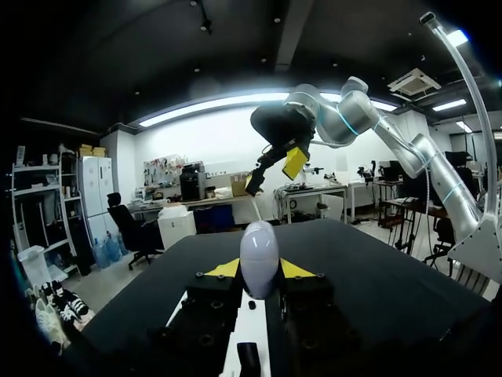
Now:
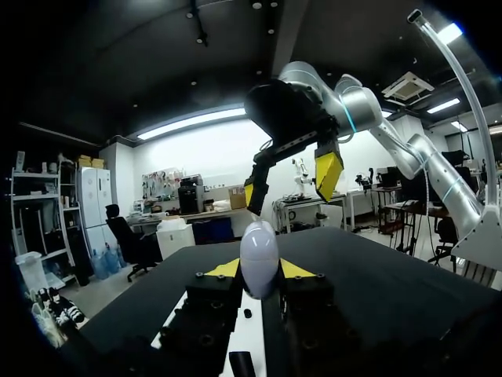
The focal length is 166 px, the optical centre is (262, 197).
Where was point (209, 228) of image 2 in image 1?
[211, 215]
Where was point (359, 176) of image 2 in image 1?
[361, 168]
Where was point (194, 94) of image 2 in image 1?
[197, 81]
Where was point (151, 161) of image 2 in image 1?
[153, 148]
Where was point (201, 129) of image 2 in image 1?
[203, 116]
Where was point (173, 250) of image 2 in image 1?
[174, 241]
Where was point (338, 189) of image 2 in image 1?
[340, 180]
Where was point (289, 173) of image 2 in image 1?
hidden
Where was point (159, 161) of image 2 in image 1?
[161, 148]
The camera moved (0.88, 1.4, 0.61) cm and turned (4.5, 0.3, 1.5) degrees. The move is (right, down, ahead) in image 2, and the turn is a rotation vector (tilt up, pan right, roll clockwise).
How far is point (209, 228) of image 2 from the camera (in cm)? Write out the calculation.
In image 1: (211, 215)
Lens distortion: small
Without the rotation = (211, 215) rotated by (-4.5, -0.3, -1.5) degrees = (210, 230)
Disparity in y = 230 − 228 = 2 px, too small to triangulate
Depth by eye ≈ 263.7 cm
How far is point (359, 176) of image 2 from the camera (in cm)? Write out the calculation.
In image 1: (361, 168)
Lens distortion: too large to triangulate
Depth by eye ≈ 267.0 cm
